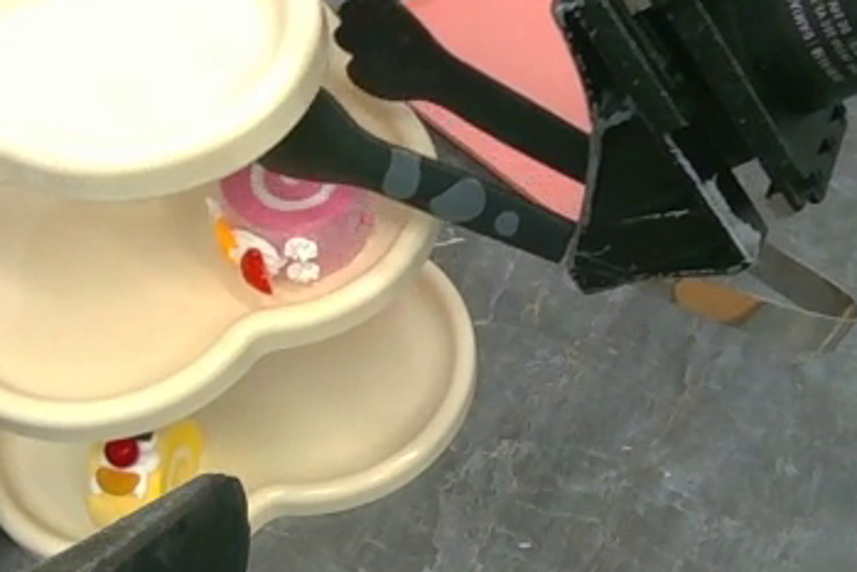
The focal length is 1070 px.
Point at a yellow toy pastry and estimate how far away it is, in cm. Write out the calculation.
Pixel: (143, 465)
Edge pixels: (89, 494), (201, 432)
Span in the image = sqrt((201 - 89)^2 + (494 - 432)^2) = 128 px
Physical span ≈ 6.1 cm
Depth = focal length * physical span / span in the image = 1070 * 6.1 / 128 = 51.0 cm
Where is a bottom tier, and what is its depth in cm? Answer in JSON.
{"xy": [340, 416], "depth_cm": 53.4}
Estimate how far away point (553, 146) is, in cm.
40.8
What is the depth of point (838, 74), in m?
0.296
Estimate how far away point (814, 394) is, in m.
0.557
